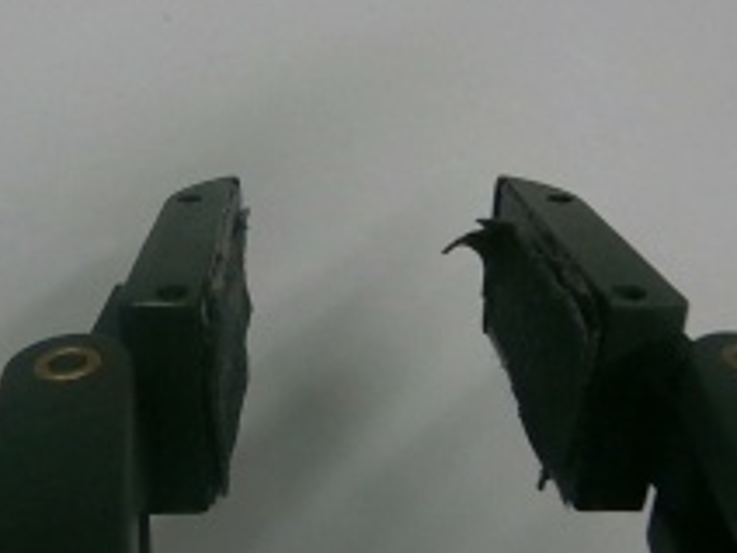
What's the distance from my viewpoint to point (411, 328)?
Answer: about 13.5 centimetres
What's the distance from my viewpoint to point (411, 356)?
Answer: about 13.3 centimetres
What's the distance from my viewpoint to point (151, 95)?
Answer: about 14.3 centimetres
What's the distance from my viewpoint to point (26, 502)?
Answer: about 5.6 centimetres
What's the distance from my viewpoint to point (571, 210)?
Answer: about 9.6 centimetres
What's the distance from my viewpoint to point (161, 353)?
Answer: about 7.7 centimetres
